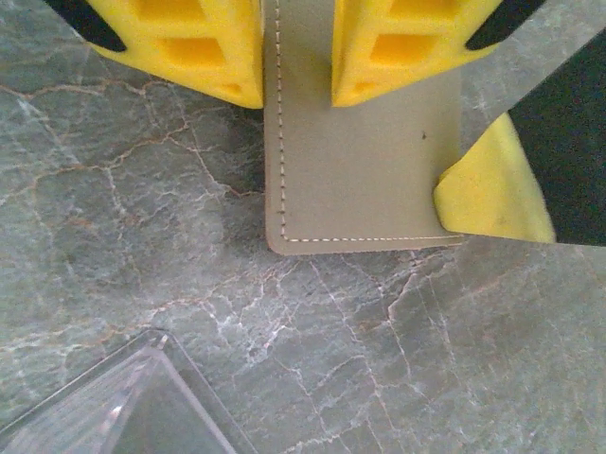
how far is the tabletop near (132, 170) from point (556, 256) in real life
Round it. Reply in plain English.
About 7 inches.

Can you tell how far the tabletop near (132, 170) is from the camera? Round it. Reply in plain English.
Maybe 4 inches.

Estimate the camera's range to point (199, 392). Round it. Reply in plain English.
I'd say 4 inches.

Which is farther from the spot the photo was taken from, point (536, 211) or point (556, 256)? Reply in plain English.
The more distant is point (556, 256).

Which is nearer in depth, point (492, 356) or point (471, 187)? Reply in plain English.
Point (471, 187) is nearer.

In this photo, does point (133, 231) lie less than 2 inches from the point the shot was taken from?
No.

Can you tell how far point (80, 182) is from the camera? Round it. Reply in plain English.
Approximately 4 inches.

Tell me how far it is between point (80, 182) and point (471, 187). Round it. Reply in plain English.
About 4 inches, straight-line.

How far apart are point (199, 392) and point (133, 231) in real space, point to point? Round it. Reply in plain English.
Roughly 2 inches.

